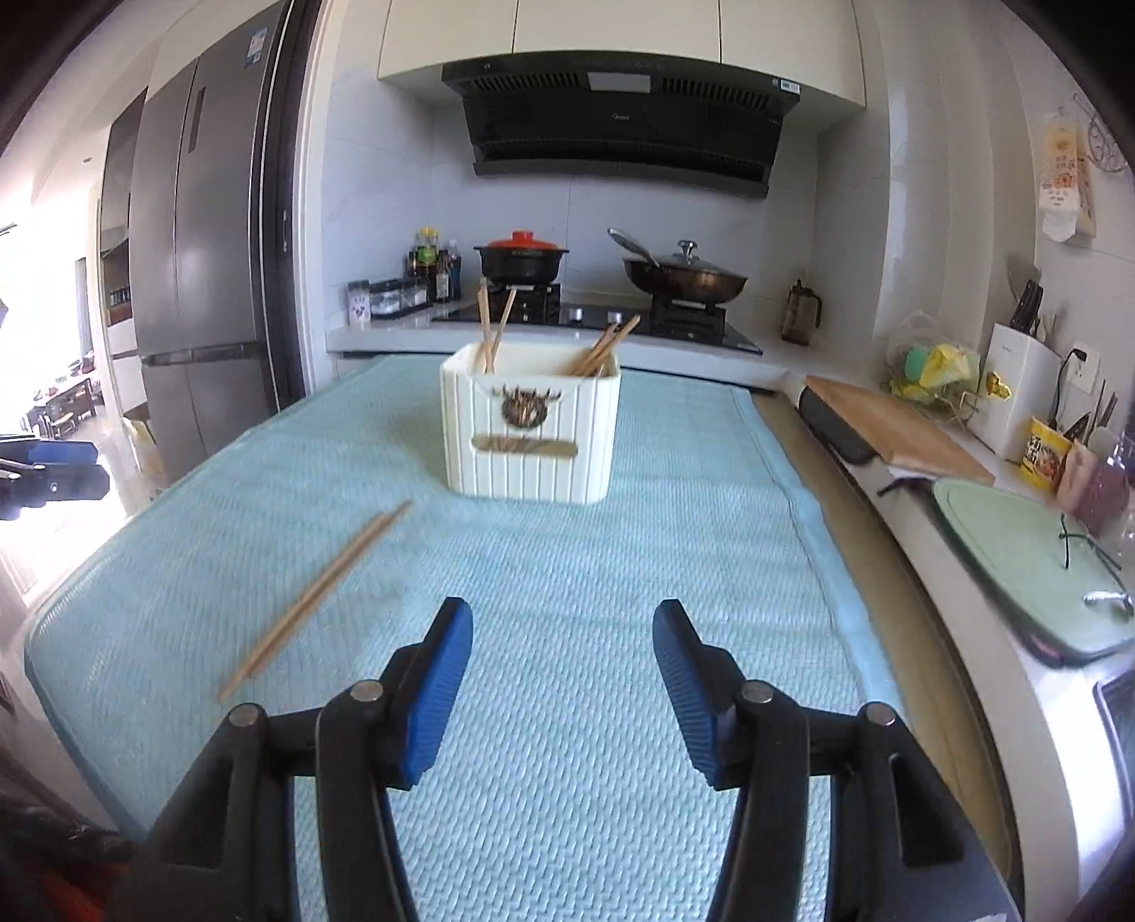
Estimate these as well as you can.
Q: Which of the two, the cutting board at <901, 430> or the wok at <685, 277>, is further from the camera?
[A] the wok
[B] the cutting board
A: [A] the wok
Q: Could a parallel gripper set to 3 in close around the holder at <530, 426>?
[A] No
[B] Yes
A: [A] No
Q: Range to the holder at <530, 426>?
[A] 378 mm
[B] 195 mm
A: [A] 378 mm
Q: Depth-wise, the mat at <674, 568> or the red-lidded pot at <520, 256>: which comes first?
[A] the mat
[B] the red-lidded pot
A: [A] the mat
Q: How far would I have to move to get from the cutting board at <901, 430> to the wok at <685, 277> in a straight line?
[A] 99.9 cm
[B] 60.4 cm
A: [B] 60.4 cm
